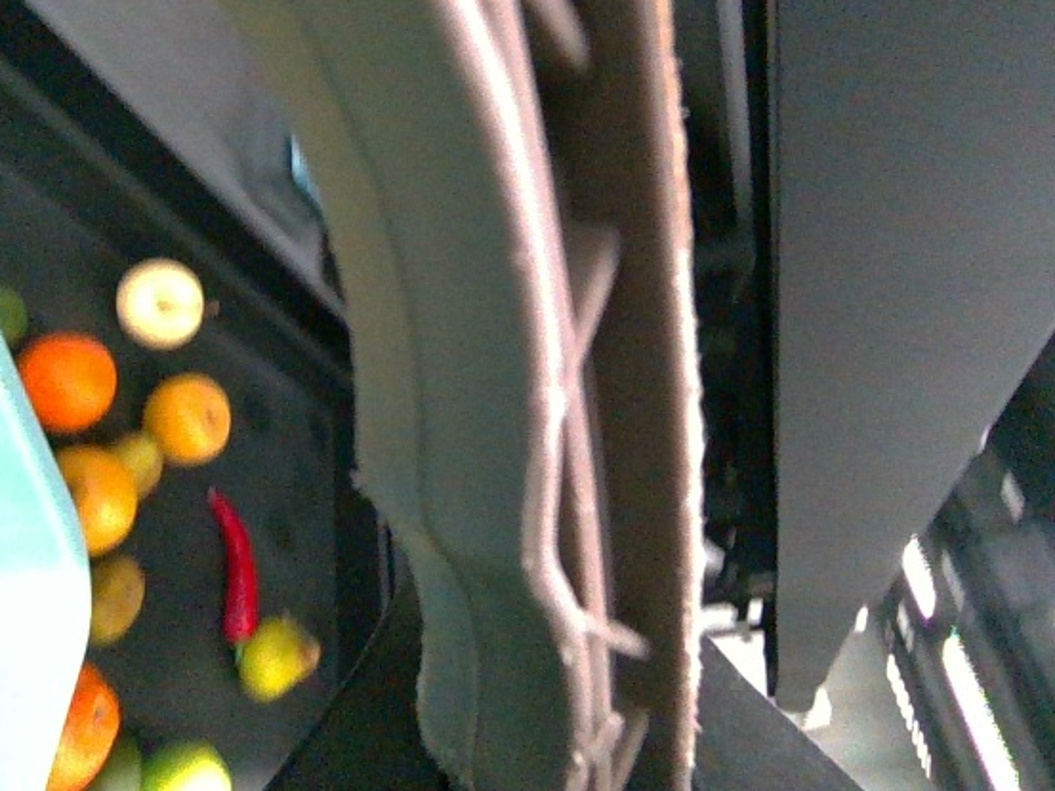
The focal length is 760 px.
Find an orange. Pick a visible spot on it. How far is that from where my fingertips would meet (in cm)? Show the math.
Where the fingertips would meet: at (510, 501), depth ≈ 10.2 cm
Orange: at (69, 376), depth ≈ 58.9 cm
Forward = object depth - fingertip depth = 58.9 - 10.2 = 48.7 cm
Right of the fingertips ≈ -29.9 cm
Down from the fingertips ≈ 0.6 cm
Distance = √(forward² + right² + down²) = √(48.7² + (-29.9)² + 0.6²) = 57.1 cm
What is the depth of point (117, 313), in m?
0.724
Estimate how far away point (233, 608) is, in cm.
75.9
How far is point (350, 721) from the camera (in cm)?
6.5
